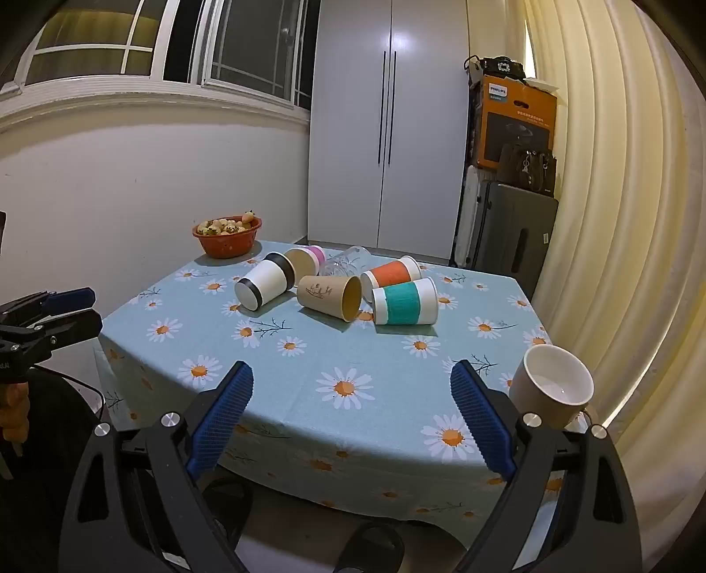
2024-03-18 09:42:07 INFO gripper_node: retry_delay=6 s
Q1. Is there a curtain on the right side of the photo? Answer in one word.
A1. Yes

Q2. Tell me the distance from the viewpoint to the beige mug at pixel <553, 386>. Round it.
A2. 24 cm

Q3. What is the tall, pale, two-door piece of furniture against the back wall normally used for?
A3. Storing clothes or household items

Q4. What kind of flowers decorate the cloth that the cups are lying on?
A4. White daisies

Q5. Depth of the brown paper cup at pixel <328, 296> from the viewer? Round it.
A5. 40 cm

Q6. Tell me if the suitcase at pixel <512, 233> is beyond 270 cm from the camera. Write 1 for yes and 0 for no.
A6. 0

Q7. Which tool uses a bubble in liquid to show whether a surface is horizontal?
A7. A spirit level

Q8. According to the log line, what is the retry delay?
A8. 6 s

